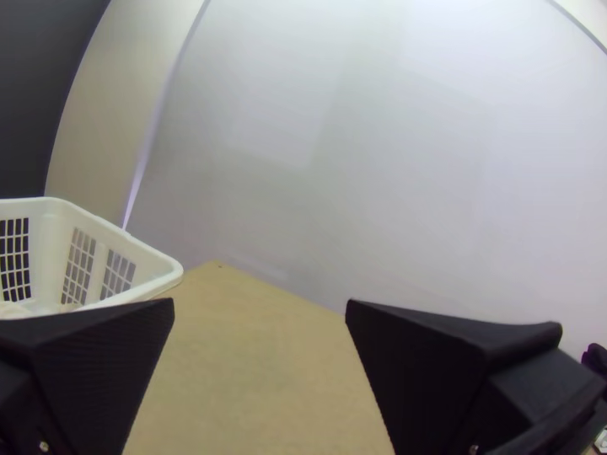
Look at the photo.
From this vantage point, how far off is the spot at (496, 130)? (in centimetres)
It's roughly 58 cm from the lens.

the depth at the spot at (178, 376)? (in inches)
It's roughly 8 in from the lens.

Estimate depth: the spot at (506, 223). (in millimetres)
Around 607 mm.

